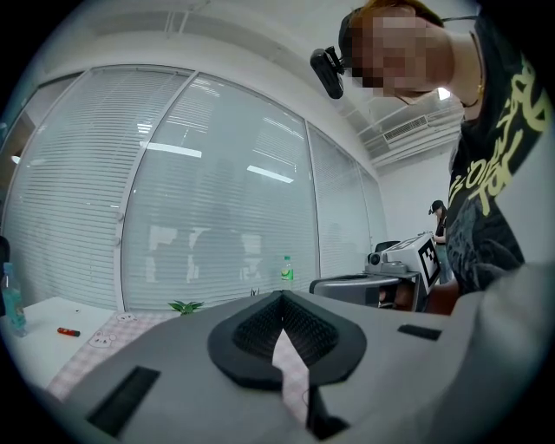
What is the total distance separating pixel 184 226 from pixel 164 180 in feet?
0.775

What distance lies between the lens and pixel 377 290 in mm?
98

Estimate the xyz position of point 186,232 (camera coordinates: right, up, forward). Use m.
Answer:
(-0.408, -0.038, 0.501)

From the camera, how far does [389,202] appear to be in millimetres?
2219

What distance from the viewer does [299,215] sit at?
2.910ft

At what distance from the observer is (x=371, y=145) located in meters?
2.324

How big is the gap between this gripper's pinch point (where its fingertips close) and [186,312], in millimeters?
468

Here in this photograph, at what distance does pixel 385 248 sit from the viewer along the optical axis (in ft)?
4.099

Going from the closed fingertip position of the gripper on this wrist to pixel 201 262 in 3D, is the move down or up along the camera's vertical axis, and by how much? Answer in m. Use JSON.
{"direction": "down", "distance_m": 0.116}

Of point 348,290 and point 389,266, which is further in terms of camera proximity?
point 389,266

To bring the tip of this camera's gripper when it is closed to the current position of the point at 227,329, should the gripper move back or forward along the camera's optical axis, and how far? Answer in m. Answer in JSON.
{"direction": "back", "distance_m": 0.056}

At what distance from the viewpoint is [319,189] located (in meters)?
1.054

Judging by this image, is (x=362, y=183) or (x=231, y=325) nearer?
(x=231, y=325)

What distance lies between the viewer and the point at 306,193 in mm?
962

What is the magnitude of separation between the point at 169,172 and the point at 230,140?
0.392 meters

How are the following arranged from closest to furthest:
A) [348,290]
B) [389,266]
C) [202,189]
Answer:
[348,290] < [389,266] < [202,189]

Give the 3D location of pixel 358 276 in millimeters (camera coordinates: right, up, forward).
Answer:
(124, -82, 180)

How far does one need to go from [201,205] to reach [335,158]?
145.4cm

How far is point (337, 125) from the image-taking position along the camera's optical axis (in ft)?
5.509

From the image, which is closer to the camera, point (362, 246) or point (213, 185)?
point (213, 185)

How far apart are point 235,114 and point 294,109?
0.714m

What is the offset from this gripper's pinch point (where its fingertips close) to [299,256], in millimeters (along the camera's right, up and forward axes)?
(121, -156, 723)

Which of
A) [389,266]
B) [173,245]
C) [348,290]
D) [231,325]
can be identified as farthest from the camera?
[173,245]

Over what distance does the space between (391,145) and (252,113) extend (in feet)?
8.880

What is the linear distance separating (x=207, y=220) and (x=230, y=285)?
1.067 feet

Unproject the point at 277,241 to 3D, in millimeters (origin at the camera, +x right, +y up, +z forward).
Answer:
(-15, -101, 756)

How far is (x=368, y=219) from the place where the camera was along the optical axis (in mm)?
1632
